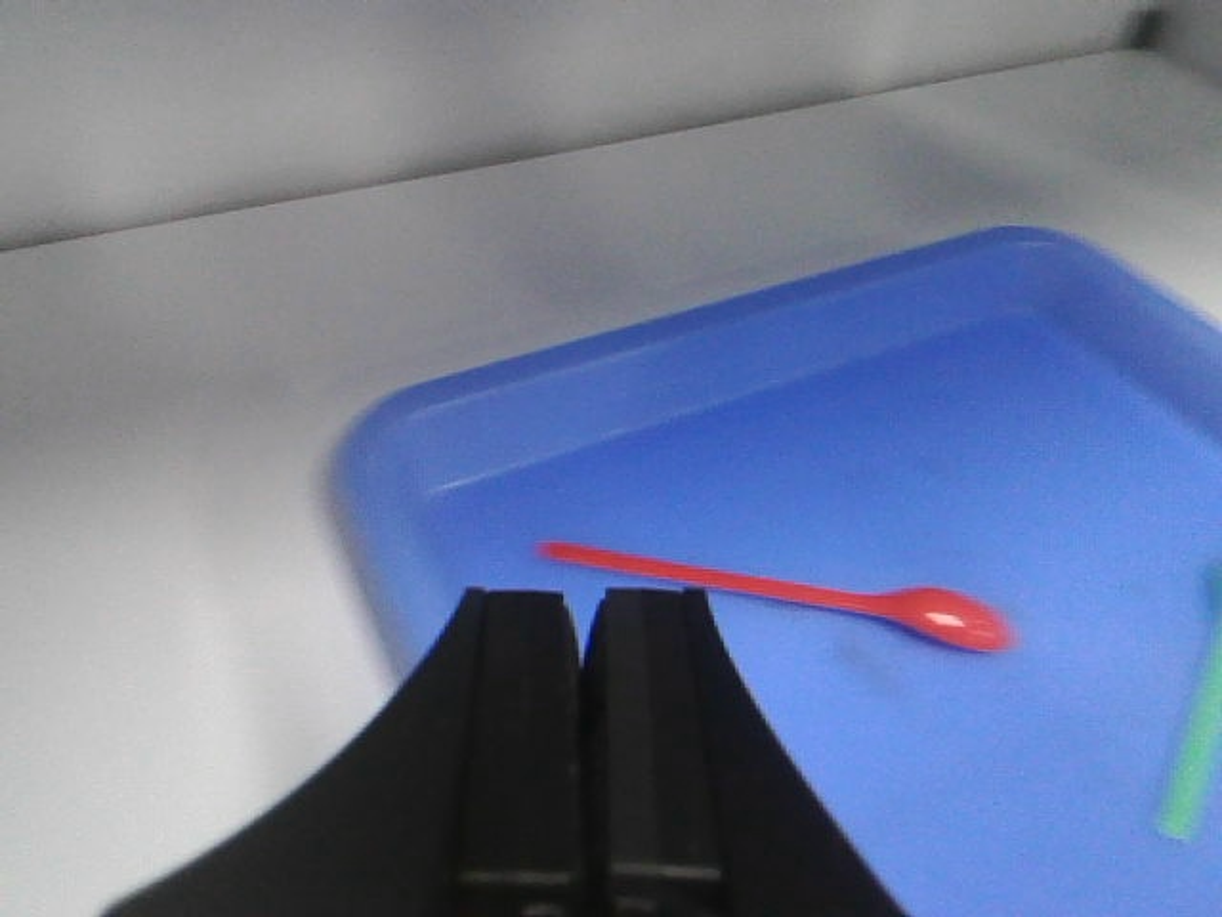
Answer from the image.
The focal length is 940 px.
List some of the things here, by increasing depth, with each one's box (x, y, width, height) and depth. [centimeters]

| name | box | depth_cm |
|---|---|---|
| green plastic utensil | [1157, 565, 65, 276] | 24.9 |
| red plastic spoon | [540, 541, 474, 110] | 28.1 |
| blue tray | [338, 229, 884, 688] | 35.7 |

